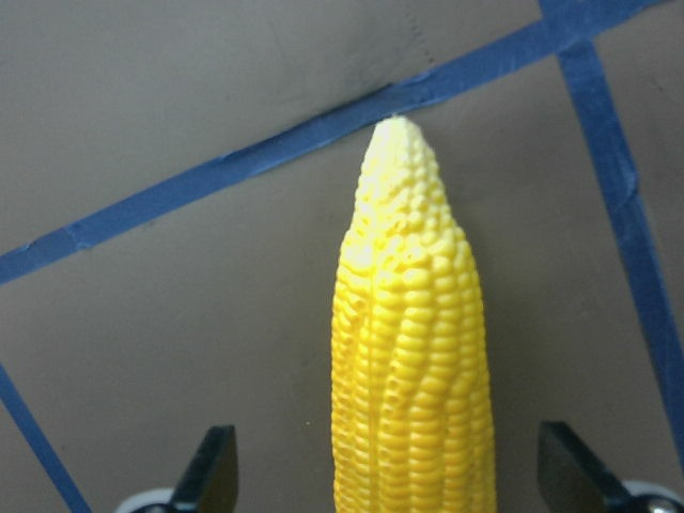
[request] Estimate depth: the point at [535, 257].
A: 245 millimeters B: 101 millimeters C: 157 millimeters D: 381 millimeters
[reply] C
[request] what depth is the point at [336, 142] at
A: 245 millimeters B: 383 millimeters C: 601 millimeters D: 156 millimeters
[reply] D
[request] If I'm looking through this camera, how far away is the point at [58, 82]?
A: 163 millimeters B: 244 millimeters
[reply] A
[request] Estimate the real-world distance between the point at [560, 104] and the point at [371, 341].
A: 88 millimeters B: 163 millimeters C: 48 millimeters D: 300 millimeters
[reply] A
[request] Along the viewing direction, how far away is the point at [371, 341]?
A: 85 millimeters B: 129 millimeters
[reply] B
